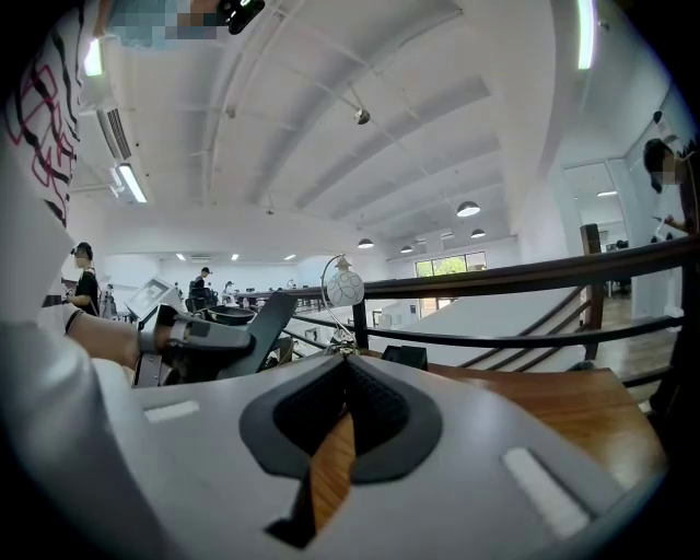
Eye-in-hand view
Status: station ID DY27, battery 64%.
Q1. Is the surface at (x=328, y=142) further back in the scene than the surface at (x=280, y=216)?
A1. No

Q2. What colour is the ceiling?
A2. The ceiling is white.

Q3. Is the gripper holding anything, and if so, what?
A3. Nothing that can be seen

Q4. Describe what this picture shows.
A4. A wide-angle view over a gripper shows a bright white room with a dark railing, a wooden surface, a round white patterned ornament, hanging lamps and several people in the background.

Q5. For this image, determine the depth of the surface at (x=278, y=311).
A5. 0.8 ft

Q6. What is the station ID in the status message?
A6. The station ID is DY27.

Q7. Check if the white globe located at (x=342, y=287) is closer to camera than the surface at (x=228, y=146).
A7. Yes

